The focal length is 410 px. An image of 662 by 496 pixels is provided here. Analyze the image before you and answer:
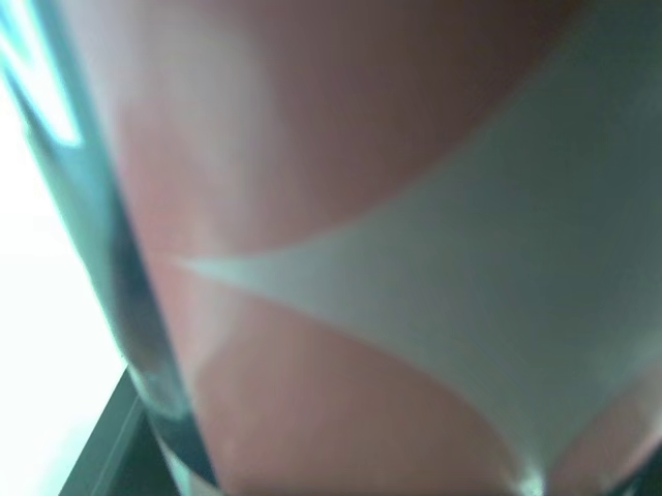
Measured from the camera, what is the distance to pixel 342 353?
0.061m

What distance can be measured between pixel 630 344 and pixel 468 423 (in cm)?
2.9

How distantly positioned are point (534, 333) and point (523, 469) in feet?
0.107

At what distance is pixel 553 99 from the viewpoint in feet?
0.153

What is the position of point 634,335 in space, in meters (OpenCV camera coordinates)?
(0.048, 0.014, 0.064)

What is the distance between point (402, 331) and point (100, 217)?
5.0 cm

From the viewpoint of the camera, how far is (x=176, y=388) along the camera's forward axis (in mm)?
69

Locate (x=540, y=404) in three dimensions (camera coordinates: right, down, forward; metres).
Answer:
(0.036, 0.027, 0.069)

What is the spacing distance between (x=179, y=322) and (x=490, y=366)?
4.8 centimetres

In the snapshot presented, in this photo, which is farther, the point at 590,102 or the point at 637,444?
the point at 637,444

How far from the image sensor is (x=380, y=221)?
0.054m

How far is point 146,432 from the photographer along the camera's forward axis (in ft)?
0.253

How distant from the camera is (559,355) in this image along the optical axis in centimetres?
6.4

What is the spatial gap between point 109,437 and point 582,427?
8.9 centimetres

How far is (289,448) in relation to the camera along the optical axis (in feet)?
0.231

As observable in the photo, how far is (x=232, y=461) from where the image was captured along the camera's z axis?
0.075m

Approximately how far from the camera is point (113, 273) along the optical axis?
0.066m

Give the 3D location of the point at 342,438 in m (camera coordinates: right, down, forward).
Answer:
(0.002, 0.032, 0.069)

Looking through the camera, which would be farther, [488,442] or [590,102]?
[488,442]

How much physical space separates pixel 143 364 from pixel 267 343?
2.5 cm
